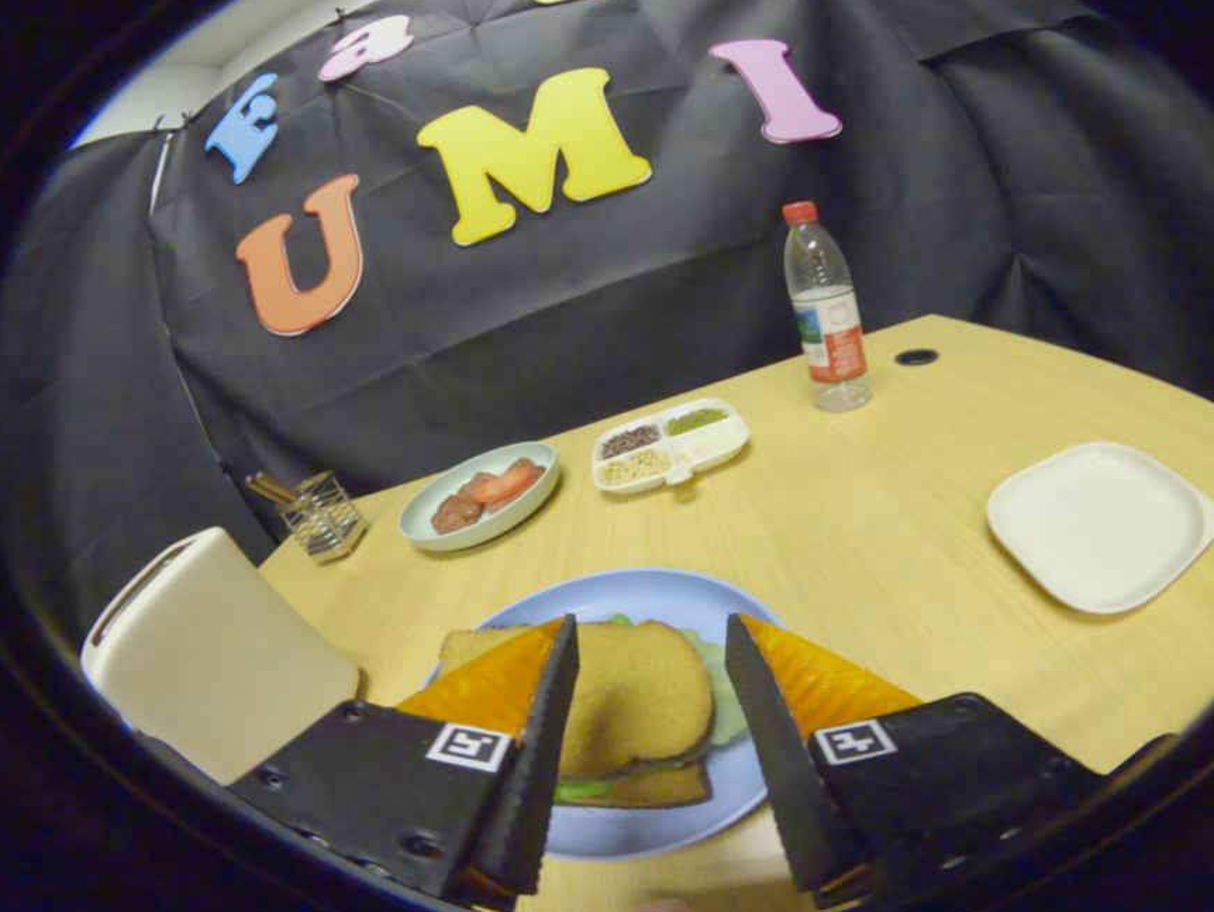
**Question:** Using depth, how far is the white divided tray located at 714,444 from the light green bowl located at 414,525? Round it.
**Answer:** around 35 centimetres

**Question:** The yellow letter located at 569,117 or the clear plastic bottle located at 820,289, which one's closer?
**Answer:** the clear plastic bottle

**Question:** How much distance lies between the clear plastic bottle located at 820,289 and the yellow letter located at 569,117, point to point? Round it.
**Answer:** around 61 centimetres

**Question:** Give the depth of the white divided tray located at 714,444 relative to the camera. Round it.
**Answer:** around 43 centimetres

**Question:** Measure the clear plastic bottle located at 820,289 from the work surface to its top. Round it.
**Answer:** around 22 centimetres

